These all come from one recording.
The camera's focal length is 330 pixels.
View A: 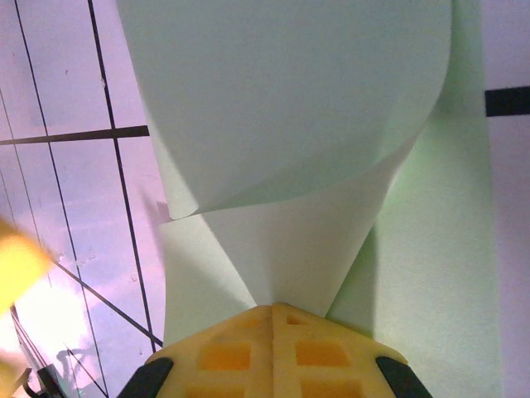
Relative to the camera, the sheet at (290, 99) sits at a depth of 0.07 m.
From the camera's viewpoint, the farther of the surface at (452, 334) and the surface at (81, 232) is the surface at (81, 232).
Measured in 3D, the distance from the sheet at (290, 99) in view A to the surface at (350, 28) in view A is 0.02 m.
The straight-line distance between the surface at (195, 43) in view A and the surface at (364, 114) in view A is 0.05 m.
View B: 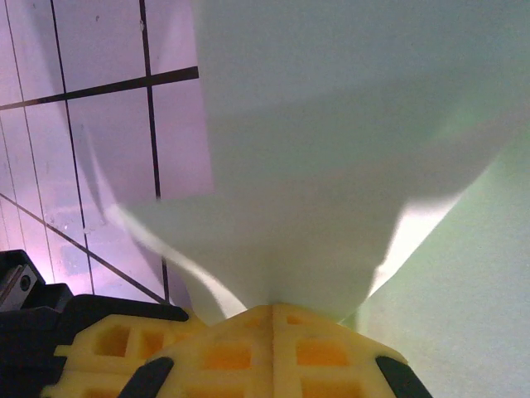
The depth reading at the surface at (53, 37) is 0.19 m.
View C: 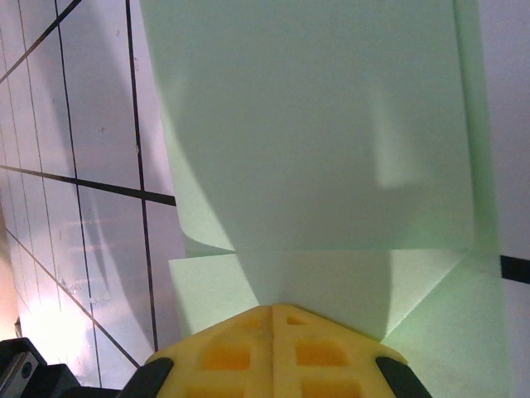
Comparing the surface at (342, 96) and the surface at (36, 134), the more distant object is the surface at (36, 134).
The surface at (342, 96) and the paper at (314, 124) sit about 0.01 m from each other.
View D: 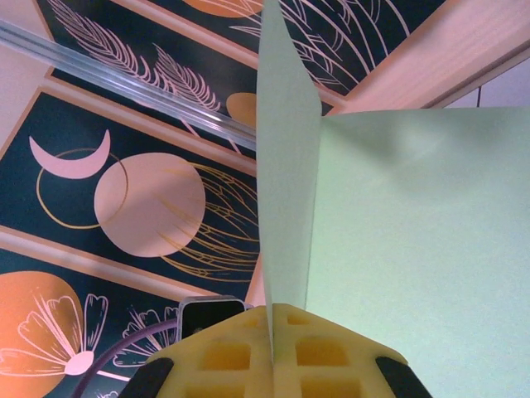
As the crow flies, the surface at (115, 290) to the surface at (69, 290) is 0.09 m.
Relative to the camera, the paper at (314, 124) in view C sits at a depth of 0.08 m.
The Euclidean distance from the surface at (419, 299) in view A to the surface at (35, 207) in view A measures 0.31 m.
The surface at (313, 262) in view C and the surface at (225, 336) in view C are 0.03 m apart.
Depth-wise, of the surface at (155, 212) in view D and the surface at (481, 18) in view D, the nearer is the surface at (481, 18) in view D.
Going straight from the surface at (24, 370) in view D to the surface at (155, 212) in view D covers 0.39 m.
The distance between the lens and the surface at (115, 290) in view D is 0.71 m.
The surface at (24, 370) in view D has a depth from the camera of 0.63 m.
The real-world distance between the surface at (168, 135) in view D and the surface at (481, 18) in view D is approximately 0.66 m.
